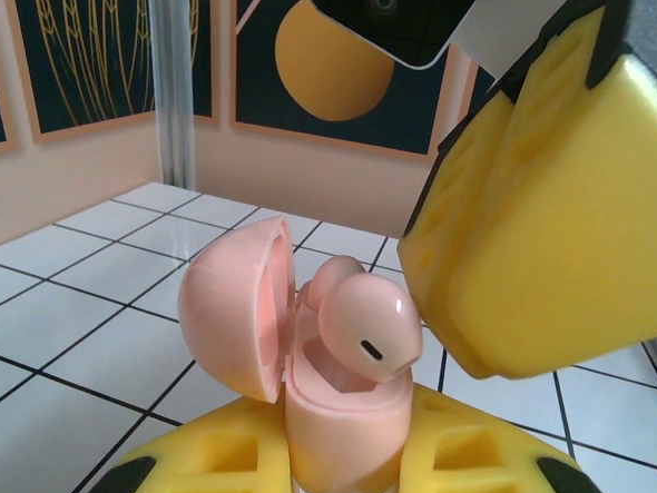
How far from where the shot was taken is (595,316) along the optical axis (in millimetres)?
54

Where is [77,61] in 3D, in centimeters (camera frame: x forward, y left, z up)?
(54.4, 31.1, 22.9)

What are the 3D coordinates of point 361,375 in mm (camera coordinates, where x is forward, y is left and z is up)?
(65, -5, -19)

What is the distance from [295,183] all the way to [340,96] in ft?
0.504

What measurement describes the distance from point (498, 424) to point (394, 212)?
0.619 metres

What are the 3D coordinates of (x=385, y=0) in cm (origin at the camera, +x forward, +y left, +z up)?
(12.5, -1.6, 7.0)

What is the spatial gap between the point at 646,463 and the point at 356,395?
1.226 feet

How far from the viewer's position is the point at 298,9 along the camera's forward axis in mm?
616

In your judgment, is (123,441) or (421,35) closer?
(421,35)

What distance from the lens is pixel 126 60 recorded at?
62.0cm

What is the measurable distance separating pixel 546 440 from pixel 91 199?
609 mm

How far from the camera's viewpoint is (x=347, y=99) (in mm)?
642

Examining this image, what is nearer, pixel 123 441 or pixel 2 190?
pixel 123 441

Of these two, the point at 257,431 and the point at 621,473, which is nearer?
the point at 257,431

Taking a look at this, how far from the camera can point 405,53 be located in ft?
0.441

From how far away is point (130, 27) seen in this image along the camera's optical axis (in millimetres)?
615

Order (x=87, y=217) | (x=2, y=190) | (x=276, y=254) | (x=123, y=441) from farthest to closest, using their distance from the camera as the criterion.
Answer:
(x=87, y=217)
(x=2, y=190)
(x=123, y=441)
(x=276, y=254)

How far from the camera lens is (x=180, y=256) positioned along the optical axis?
1.703 ft

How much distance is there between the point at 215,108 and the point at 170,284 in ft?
1.185

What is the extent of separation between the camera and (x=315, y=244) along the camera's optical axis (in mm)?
585

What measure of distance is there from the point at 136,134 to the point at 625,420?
2.287 feet

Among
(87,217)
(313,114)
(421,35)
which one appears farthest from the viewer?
(313,114)

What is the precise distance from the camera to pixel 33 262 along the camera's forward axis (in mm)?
475
